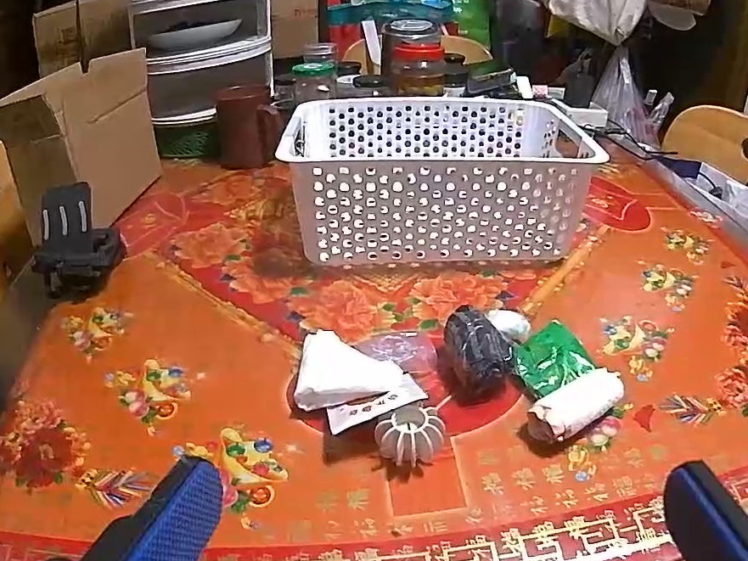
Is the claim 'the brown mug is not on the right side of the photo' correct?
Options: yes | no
yes
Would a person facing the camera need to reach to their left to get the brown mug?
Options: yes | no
no
